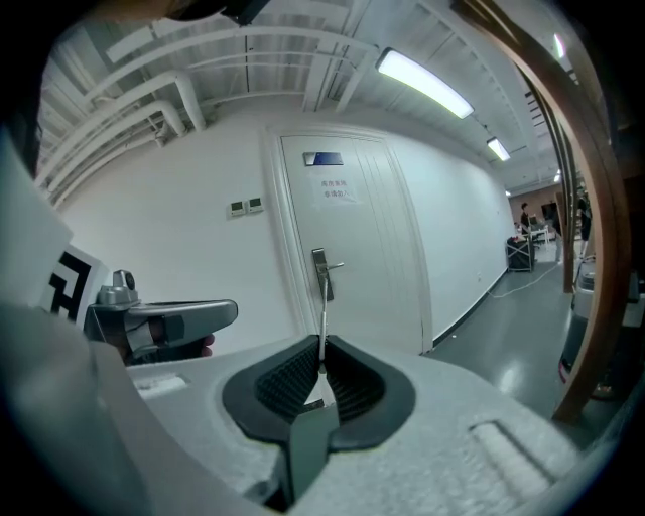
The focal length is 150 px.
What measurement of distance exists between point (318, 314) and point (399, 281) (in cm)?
63.1

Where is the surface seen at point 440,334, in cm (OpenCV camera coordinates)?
(111.3, 72.8, 114.8)

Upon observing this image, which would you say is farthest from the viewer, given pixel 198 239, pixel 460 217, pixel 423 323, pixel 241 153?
pixel 460 217

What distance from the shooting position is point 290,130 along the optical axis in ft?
2.908

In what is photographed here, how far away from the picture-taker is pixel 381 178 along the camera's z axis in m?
1.052

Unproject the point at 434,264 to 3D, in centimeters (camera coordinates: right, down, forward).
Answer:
(96.0, 6.0, 114.7)

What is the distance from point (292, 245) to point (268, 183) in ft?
1.333

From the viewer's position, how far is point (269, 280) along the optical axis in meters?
0.821

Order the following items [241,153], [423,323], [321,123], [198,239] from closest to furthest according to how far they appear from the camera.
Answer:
[198,239] → [241,153] → [321,123] → [423,323]

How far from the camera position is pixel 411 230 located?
3.589 ft

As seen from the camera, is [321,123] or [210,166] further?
[321,123]

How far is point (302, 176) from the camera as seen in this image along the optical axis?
0.902m

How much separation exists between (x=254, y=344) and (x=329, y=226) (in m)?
0.839

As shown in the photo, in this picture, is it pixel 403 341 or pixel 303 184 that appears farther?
pixel 403 341

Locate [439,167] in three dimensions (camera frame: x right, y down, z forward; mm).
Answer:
(1260, -976, 1273)

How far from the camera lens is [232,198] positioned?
78.2 centimetres

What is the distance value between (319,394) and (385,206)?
4.582 feet

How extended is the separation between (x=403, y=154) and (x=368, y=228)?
0.859 m

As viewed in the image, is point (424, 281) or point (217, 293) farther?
point (424, 281)

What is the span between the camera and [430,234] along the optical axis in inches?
45.27

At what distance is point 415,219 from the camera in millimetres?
1097

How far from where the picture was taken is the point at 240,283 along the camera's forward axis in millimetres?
778

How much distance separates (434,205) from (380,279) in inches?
36.44
